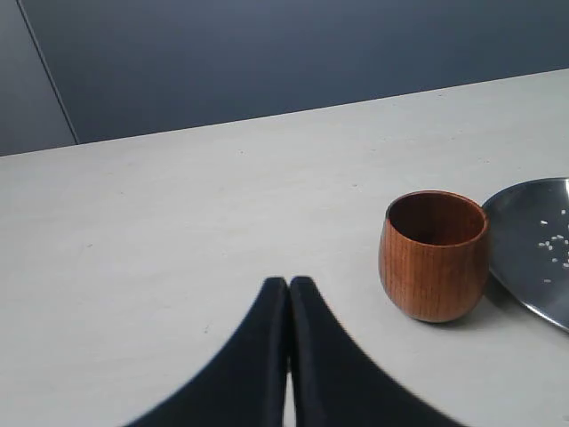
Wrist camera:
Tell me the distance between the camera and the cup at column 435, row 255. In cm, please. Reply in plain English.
I'd say 28.5 cm.
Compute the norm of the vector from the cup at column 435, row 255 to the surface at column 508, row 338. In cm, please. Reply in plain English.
Somewhere around 9.1 cm.
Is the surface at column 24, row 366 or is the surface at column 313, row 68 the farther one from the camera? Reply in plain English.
The farther one is the surface at column 313, row 68.
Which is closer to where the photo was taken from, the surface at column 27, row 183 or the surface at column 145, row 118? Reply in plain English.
The surface at column 27, row 183 sits closer.
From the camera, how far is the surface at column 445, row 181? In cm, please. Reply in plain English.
Maybe 48.4 cm.
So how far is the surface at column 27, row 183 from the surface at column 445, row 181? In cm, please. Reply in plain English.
~52.2 cm
